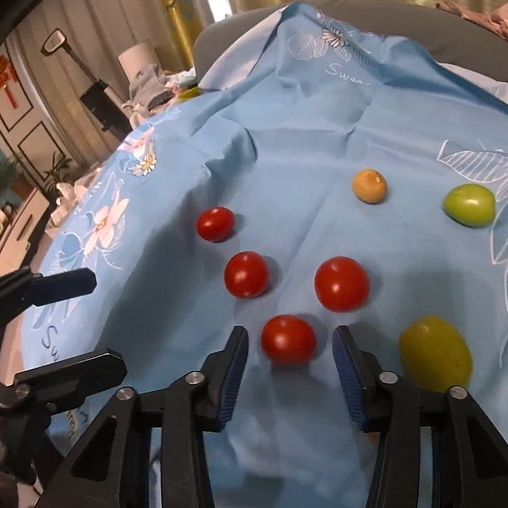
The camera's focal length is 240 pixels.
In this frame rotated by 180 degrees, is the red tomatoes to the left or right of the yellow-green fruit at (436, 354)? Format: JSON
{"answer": "right"}
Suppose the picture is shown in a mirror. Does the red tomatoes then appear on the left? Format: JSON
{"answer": "yes"}
